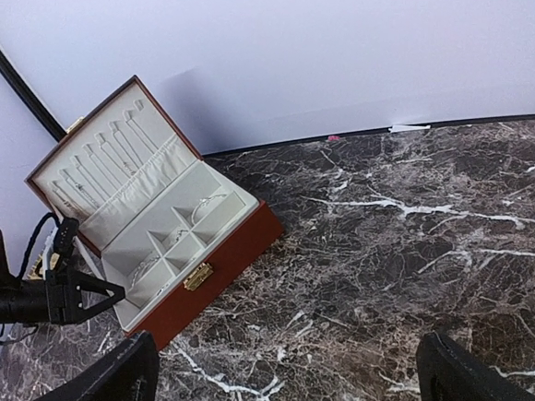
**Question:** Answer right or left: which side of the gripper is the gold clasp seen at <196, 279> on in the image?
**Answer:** left

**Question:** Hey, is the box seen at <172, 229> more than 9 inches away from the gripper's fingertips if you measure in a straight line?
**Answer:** yes

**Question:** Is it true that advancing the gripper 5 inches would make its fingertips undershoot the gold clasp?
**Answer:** yes

